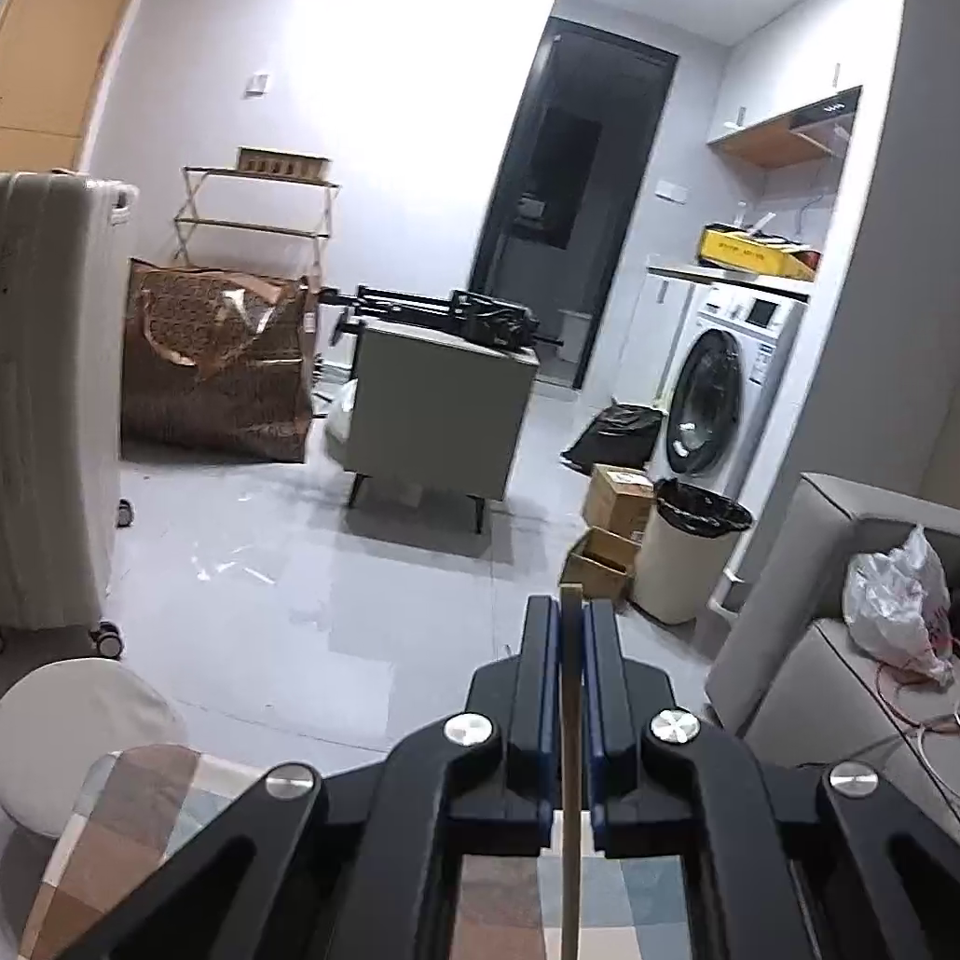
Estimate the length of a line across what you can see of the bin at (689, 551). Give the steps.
Real size ≈ 20.7 cm
Edges: (644, 533), (720, 576)
Size in pixels = √((720 - 644)² + (576 - 533)²) = 87 px
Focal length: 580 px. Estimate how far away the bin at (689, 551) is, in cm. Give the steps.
Depth = focal length × real size / size in pixels = 580 × 20.7 / 87 = 138.0 cm
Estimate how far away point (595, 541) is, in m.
1.510
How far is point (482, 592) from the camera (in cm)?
127.1
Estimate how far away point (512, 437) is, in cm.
141.0
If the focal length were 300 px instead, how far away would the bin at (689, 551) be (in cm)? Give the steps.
Depth = focal length × real size / size in pixels = 300 × 20.7 / 87 = 71.4 cm
